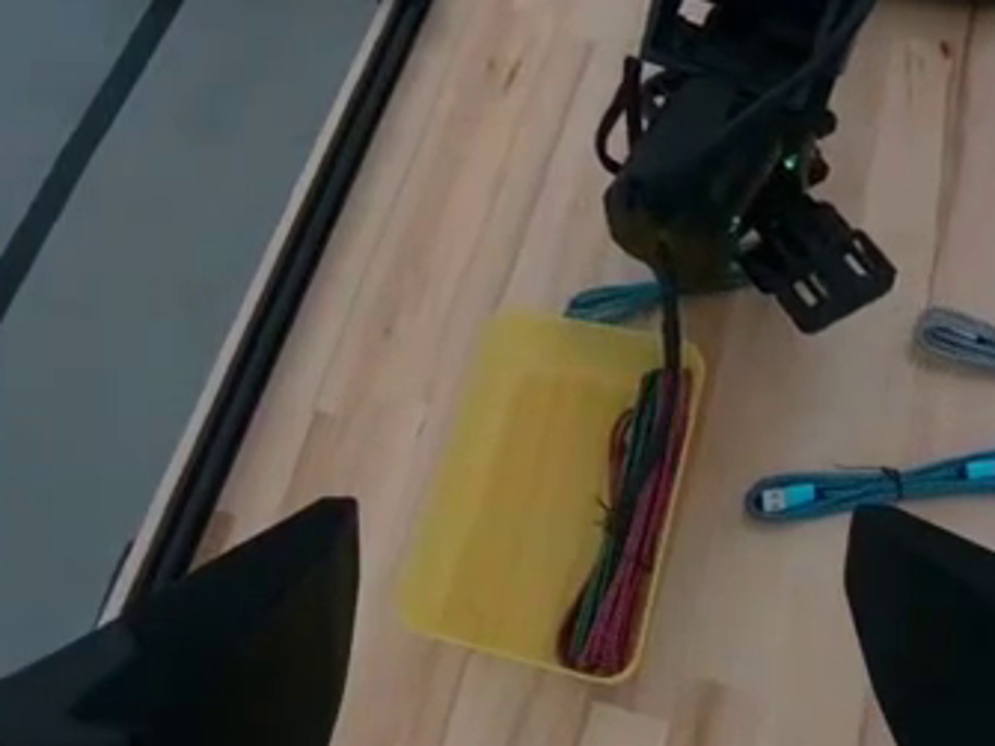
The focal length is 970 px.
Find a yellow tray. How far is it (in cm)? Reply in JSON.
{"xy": [506, 545], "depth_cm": 55.3}
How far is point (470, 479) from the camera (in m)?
0.57
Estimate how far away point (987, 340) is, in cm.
55.8
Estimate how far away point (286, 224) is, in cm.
65.7
